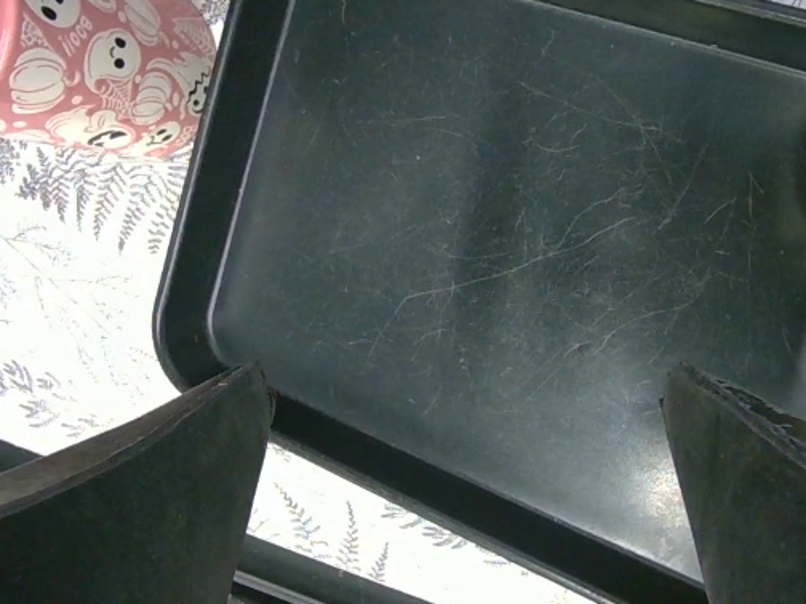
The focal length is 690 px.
**Question:** how much distance between gripper fingers and the tray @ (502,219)
**Answer:** 16.7 cm

**Question:** how much distance between gripper fingers and the pink mug
**Answer:** 21.8 cm

